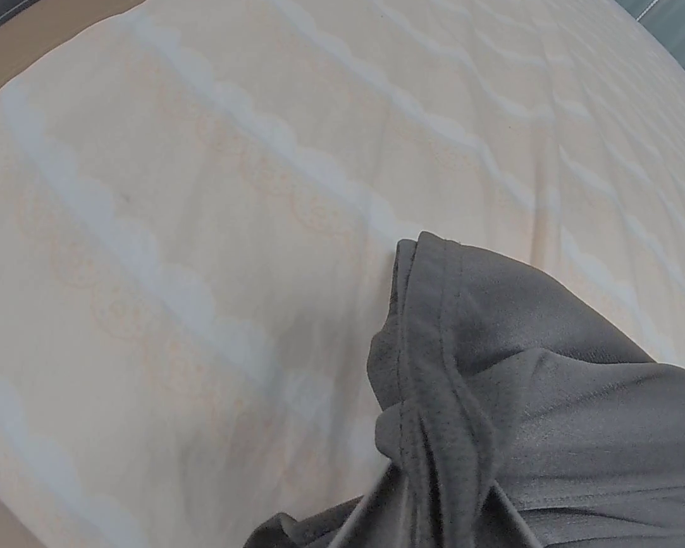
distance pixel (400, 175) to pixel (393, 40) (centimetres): 11.8
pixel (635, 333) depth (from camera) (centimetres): 14.4
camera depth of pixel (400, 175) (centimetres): 15.0
